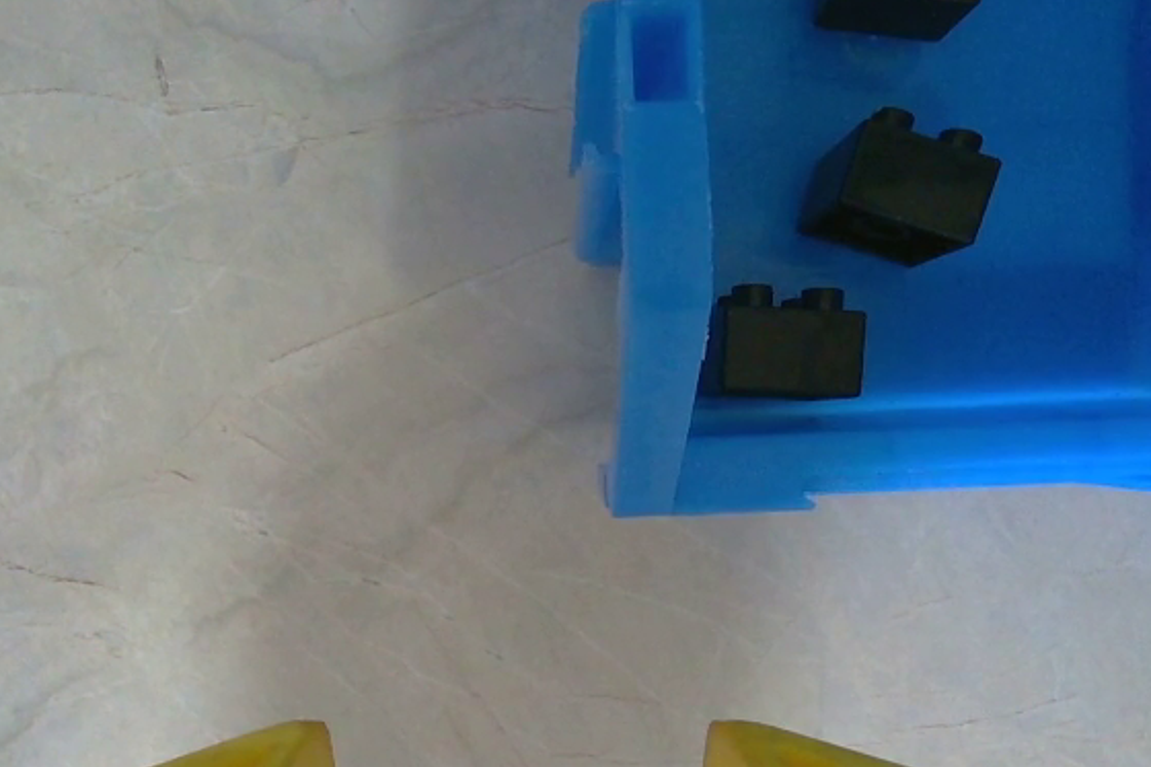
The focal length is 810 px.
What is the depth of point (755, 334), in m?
0.18
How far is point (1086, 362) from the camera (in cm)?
20.6
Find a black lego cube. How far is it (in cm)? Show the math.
Pixel: (895, 192)
Endpoints: (820, 162), (985, 212)
Size in pixels = √((985 − 820)² + (212 − 162)²) = 172 px
Real size ≈ 3.9 cm
Depth = focal length × real size / size in pixels = 810 × 3.9 / 172 = 18.4 cm
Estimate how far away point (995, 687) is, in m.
0.21
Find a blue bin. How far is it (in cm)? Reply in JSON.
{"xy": [1022, 360], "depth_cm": 20.6}
